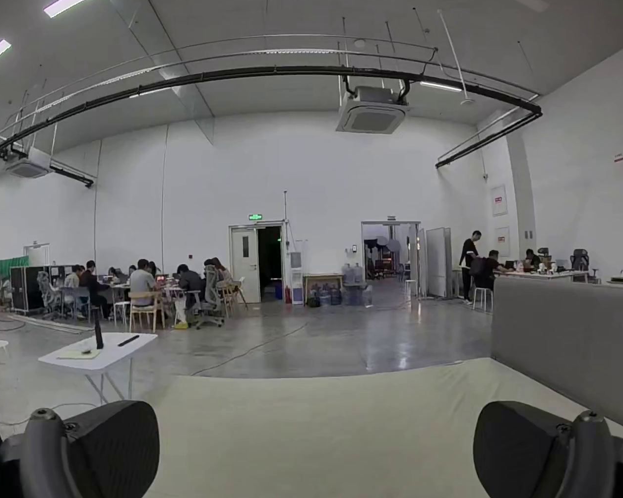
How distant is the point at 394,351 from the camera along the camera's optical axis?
10.402 feet

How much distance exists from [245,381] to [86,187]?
29.806ft

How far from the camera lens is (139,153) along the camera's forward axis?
23.100 ft

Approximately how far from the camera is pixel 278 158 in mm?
7325

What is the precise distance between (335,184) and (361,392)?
6.656m

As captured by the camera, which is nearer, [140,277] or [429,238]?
[140,277]

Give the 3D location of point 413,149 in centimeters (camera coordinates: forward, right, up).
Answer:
(757.1, 295.9, 295.1)

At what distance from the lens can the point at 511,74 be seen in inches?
180.35

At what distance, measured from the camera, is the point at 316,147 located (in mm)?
7401

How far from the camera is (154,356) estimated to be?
3.017 meters

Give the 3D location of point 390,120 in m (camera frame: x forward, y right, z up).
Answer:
(4.109, 1.258, 2.082)

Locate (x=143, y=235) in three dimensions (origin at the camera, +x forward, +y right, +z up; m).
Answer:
(6.991, -4.707, 0.421)

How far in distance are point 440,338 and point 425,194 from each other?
515.5 cm

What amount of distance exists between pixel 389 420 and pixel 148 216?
26.112 feet

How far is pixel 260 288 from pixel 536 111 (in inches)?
301.41

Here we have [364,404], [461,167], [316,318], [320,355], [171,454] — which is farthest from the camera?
[461,167]

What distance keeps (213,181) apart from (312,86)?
3.572 m

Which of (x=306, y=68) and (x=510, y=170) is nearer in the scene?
(x=306, y=68)

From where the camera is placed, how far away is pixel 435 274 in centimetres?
688.2

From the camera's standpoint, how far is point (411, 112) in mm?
7280

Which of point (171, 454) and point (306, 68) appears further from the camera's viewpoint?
point (306, 68)

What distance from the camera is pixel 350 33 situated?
419.4 cm

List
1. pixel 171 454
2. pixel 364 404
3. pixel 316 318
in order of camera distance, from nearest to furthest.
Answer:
pixel 171 454 < pixel 364 404 < pixel 316 318
